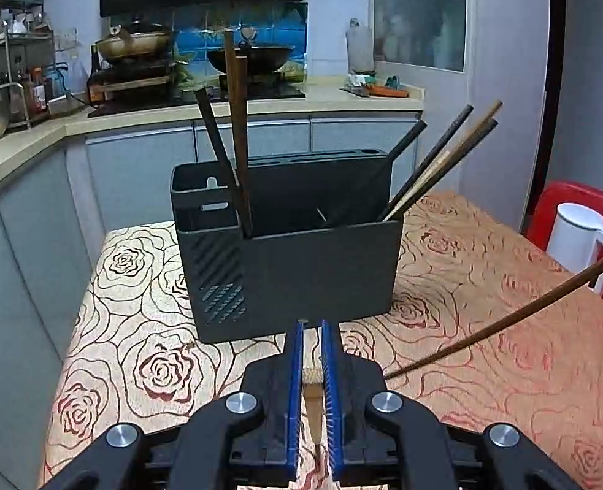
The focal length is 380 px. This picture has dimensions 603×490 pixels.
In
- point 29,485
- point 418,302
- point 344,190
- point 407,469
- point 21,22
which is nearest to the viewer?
point 407,469

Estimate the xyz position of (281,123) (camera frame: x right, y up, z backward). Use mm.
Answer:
(-62, 377, -1135)

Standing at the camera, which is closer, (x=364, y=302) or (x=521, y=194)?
(x=364, y=302)

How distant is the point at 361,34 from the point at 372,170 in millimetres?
1386

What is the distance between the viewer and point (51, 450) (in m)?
0.232

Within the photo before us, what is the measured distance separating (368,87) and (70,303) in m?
1.222

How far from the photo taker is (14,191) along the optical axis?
720mm

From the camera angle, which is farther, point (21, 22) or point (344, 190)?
point (21, 22)

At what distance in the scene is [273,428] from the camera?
0.076 meters

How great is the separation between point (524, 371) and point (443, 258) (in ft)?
0.711

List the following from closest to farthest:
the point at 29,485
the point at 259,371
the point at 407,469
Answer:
the point at 407,469, the point at 259,371, the point at 29,485

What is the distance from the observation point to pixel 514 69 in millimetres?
889

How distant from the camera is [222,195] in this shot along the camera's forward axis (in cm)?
29.3

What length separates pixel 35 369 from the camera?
733mm

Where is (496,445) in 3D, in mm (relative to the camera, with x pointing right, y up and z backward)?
(39, -41, -62)

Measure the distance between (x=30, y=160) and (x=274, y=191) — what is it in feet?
2.782

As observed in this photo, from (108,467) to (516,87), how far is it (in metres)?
1.202

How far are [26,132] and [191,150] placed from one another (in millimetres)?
596

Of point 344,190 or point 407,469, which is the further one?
point 344,190

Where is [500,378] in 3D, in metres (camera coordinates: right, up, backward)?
(0.190, -0.129, -0.310)

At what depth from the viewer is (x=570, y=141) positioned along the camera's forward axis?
1.841 meters

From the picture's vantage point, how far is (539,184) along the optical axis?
213.6 centimetres

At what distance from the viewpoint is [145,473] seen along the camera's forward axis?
64 millimetres
